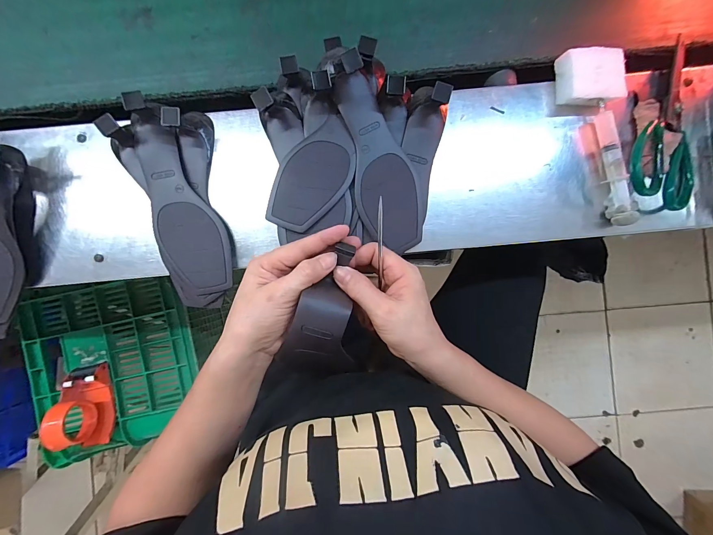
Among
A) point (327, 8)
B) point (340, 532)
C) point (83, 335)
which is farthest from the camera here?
point (83, 335)

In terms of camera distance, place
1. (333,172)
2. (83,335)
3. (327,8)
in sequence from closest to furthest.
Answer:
(333,172), (327,8), (83,335)

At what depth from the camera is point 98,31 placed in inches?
16.34

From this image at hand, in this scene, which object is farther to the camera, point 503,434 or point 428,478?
point 503,434

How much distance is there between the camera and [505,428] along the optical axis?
228 mm

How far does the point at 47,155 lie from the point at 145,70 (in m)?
0.165

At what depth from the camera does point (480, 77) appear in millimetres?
418

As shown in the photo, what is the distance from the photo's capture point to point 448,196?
1.259ft

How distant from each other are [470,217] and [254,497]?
0.350 m

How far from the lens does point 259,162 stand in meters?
0.444

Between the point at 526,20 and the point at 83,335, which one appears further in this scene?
the point at 83,335

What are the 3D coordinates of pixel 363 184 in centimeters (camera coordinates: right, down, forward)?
(0.9, -9.9, 36.9)

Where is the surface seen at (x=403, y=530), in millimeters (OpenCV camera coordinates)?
(27, 148, 174)

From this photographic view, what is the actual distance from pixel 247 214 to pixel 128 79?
241mm

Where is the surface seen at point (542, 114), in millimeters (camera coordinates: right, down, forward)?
(236, -194, 391)

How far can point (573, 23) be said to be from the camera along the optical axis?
0.415 meters

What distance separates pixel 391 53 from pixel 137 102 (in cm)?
30.7

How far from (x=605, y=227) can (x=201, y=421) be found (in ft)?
1.656

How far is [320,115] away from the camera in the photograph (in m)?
0.370

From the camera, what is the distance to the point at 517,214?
1.267 ft

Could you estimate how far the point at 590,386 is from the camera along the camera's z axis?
3.954ft

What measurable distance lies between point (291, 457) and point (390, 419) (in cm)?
7.6

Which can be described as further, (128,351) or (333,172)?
(128,351)
